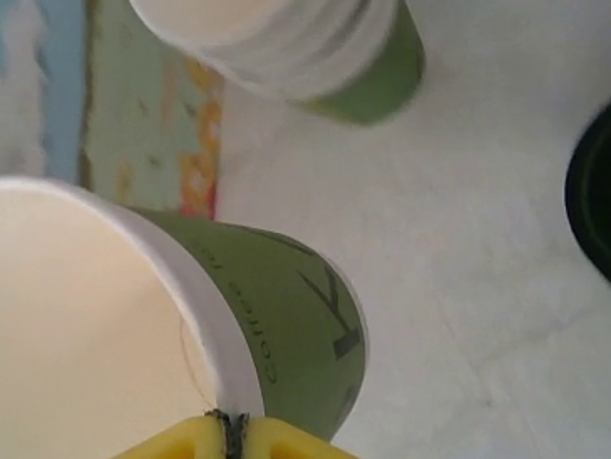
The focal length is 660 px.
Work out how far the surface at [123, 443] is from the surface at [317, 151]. About 26.0 cm.
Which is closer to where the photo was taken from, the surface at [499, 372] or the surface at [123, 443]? The surface at [123, 443].
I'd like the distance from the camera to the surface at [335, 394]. About 14.4 cm.
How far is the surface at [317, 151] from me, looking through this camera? About 39.5 cm.
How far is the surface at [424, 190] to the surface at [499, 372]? About 10.0 cm.
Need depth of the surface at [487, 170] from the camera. About 35.4 cm.
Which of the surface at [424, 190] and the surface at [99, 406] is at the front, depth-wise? The surface at [99, 406].
